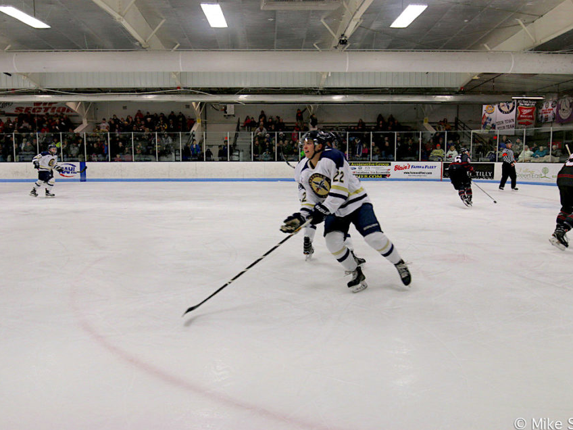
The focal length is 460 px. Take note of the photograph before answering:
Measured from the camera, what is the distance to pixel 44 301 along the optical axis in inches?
123

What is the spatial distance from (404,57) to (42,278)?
35.3 feet

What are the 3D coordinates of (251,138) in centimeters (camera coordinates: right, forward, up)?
(-134, 1715, 287)

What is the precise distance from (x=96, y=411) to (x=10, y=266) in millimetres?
2916

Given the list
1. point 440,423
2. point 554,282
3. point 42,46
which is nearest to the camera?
point 440,423

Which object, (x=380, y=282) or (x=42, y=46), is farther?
(x=42, y=46)

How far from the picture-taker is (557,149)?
14.7 metres

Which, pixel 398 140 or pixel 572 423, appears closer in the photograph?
pixel 572 423

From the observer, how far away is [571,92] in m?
18.9

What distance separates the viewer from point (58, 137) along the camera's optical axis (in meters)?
16.8

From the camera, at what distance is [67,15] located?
11100 millimetres

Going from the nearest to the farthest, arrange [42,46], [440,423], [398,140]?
1. [440,423]
2. [42,46]
3. [398,140]

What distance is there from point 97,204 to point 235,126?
13.5 m

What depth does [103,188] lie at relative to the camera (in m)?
13.1

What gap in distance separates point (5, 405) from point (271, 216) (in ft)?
18.6

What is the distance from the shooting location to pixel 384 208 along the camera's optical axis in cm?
841

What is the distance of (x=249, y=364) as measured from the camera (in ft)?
7.20

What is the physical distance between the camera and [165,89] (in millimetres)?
17280

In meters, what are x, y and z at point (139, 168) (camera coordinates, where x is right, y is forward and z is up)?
(-5.44, 16.75, 1.74)

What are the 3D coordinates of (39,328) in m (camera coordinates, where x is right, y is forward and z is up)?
(-1.44, 2.63, -0.66)

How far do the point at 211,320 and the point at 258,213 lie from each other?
5003 millimetres

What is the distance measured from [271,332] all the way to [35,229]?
4.87 m

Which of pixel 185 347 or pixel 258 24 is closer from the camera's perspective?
pixel 185 347
